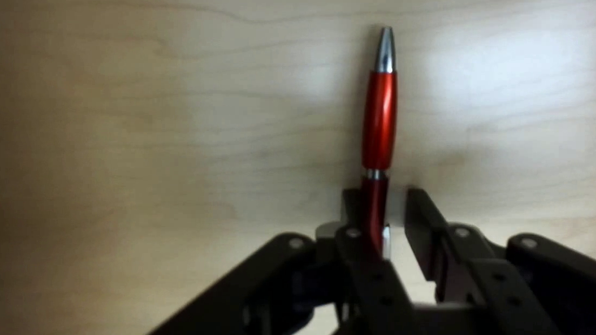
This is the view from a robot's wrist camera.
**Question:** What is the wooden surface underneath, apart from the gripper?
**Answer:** A red and silver pen

**Question:** Point x=178, y=161 is how far from the camera? [inches]
**Answer:** 7.0 inches.

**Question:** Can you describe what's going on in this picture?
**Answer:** A black robotic gripper reaches in from the bottom of the view over a light wood-grain surface. A shiny red pen with silver parts lies there, with its lower end between the gripper's fingers. The rest of the surface looks empty, with a bright glare on the right and shadow on the left.

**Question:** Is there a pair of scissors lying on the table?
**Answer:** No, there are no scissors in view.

